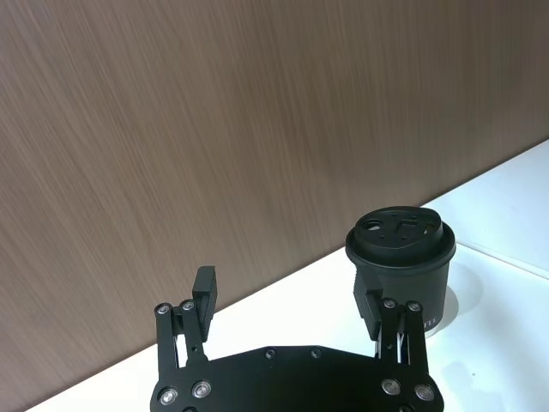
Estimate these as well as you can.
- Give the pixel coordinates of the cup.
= x=402, y=267
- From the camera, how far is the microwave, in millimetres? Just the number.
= not visible
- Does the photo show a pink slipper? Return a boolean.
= false
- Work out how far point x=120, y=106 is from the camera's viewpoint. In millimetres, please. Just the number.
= 309
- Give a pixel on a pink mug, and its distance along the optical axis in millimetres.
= can't see any pink mug
